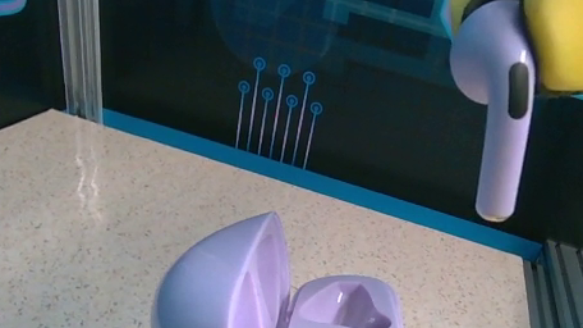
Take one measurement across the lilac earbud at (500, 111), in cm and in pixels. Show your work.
Real size ≈ 3.0 cm
Edges: (482, 7), (516, 196)
Size in pixels = √((516 - 482)² + (196 - 7)²) = 192 px
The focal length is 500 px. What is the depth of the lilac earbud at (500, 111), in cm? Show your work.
Distance from the camera = focal length × real size / size in pixels = 500 × 3.0 / 192 = 7.8 cm
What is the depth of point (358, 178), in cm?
73.9
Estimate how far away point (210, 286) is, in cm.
6.7
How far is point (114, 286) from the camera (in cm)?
45.9
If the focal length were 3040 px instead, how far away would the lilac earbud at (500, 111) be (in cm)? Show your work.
Distance from the camera = focal length × real size / size in pixels = 3040 × 3.0 / 192 = 47.5 cm
